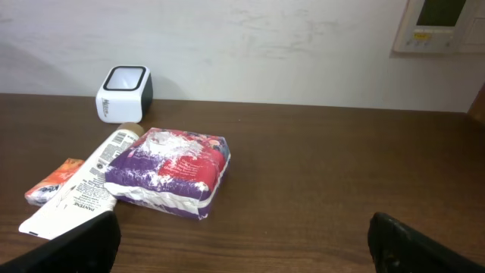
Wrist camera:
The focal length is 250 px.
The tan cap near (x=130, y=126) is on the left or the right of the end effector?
Left.

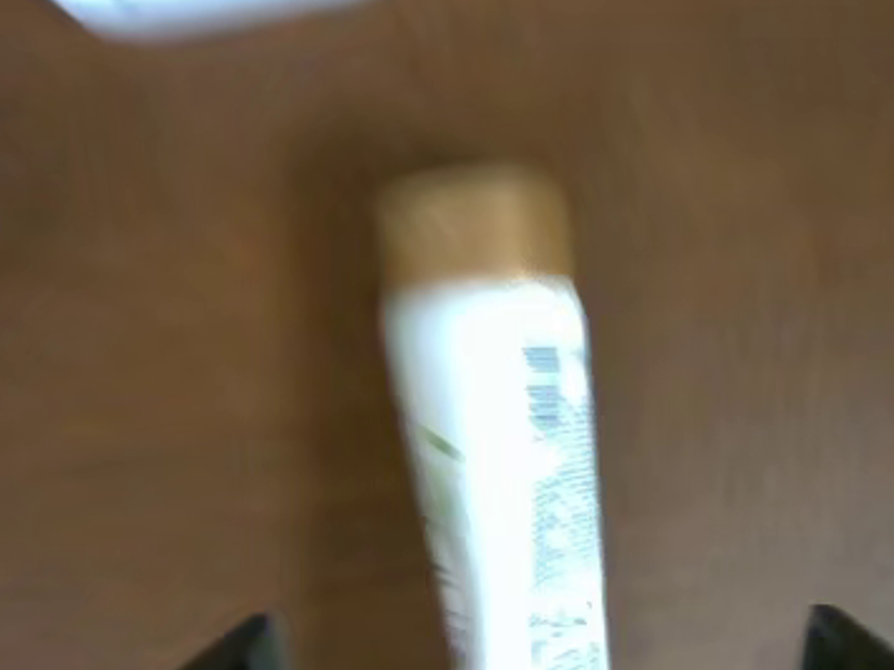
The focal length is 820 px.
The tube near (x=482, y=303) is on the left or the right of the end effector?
Left.

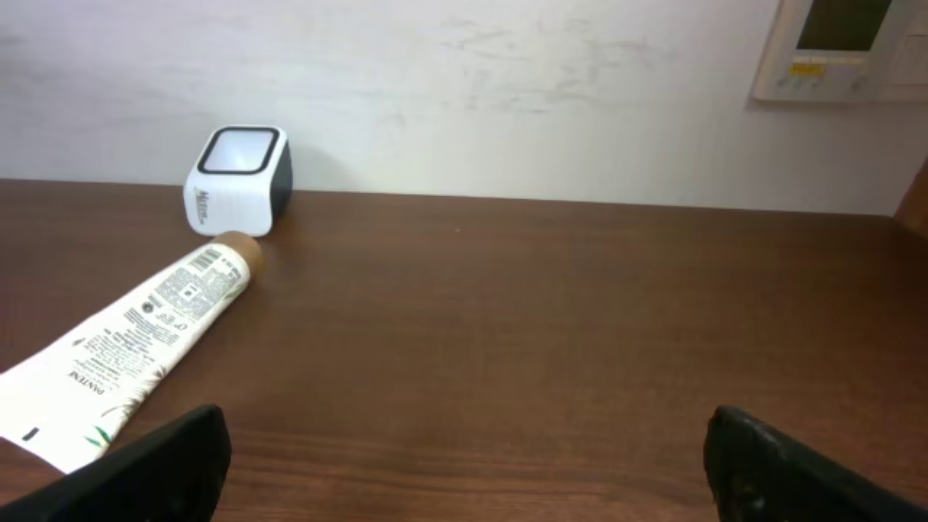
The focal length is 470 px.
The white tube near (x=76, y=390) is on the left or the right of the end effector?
Left.

